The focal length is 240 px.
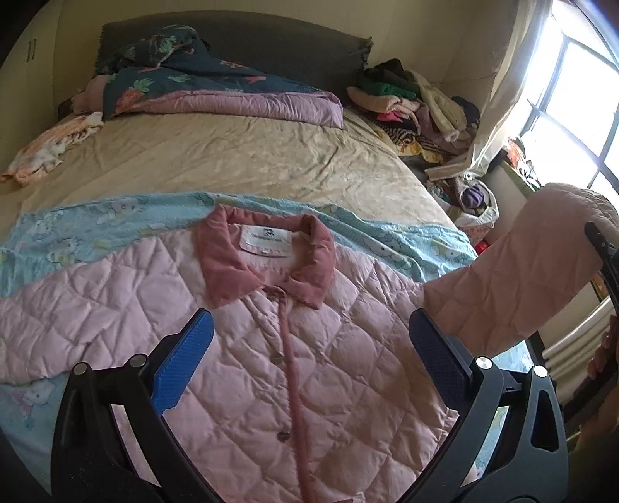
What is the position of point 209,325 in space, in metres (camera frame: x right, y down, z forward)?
(-0.048, 0.037, 0.103)

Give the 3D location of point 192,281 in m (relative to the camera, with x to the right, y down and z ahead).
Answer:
(-0.167, 0.049, 0.311)

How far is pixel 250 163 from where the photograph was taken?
2.063ft

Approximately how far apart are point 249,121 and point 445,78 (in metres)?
2.14

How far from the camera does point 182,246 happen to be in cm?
33.5

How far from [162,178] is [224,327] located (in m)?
0.43

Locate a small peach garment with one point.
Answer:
(47, 147)

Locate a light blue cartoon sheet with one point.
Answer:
(97, 228)

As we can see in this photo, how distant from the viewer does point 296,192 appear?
0.58 meters

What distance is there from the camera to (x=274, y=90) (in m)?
0.95

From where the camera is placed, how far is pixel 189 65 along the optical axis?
0.83 meters

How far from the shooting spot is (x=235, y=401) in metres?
0.22

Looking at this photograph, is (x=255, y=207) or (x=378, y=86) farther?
(x=378, y=86)

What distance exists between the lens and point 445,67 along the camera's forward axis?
62.92 inches

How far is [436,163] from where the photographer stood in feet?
4.85

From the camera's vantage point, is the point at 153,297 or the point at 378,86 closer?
the point at 153,297

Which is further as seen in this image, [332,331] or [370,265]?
[370,265]

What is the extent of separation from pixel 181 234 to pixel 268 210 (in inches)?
7.26

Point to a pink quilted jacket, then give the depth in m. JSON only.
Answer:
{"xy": [271, 348], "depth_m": 0.280}

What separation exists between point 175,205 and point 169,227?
64 millimetres
